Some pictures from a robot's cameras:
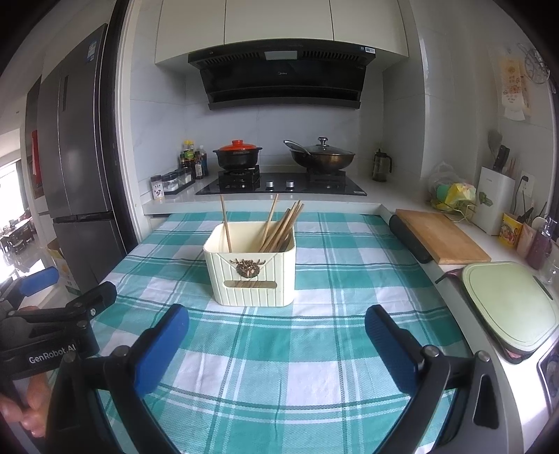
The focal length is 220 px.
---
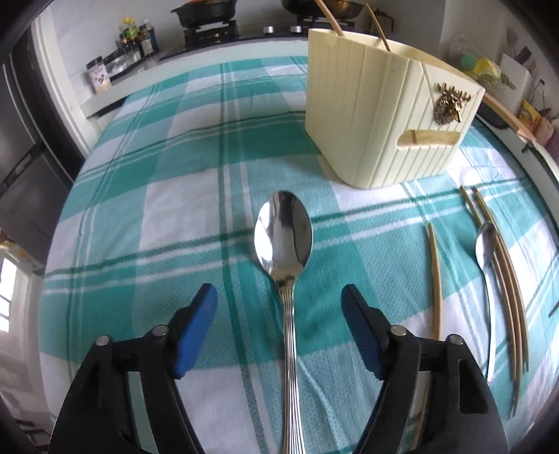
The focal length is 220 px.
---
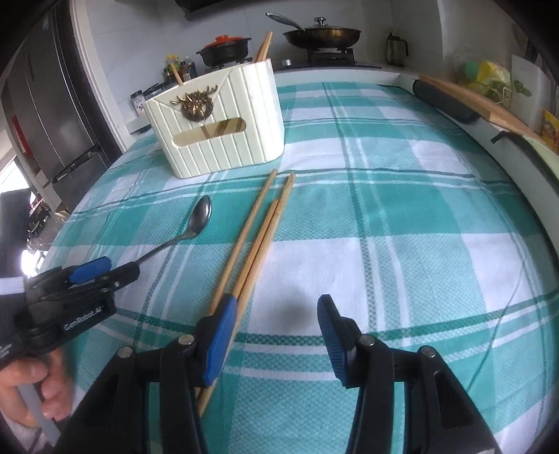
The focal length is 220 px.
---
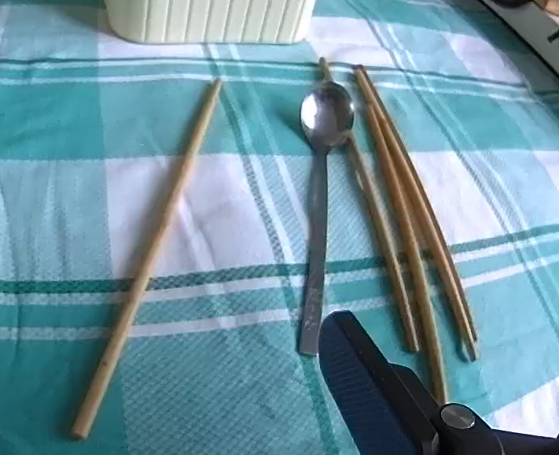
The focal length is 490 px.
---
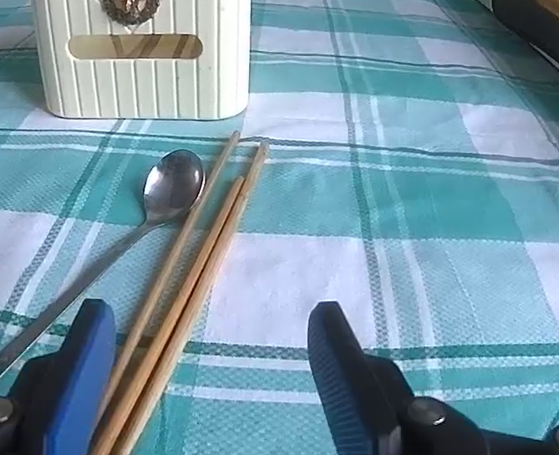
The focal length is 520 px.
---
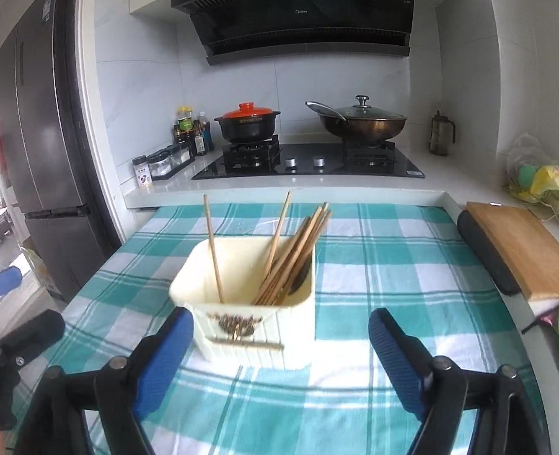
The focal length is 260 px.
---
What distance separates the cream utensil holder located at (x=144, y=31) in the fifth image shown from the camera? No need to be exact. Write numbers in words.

thirty-two centimetres

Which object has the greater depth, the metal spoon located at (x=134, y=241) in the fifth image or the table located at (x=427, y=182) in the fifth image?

the table

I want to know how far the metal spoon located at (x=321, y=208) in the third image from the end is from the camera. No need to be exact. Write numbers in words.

twenty-seven centimetres

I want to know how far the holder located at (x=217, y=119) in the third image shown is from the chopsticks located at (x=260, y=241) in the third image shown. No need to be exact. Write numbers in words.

fifteen centimetres

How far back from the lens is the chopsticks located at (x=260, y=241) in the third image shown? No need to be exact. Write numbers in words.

seventeen centimetres

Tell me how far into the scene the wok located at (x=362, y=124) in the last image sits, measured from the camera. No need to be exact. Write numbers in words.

seventy-two centimetres

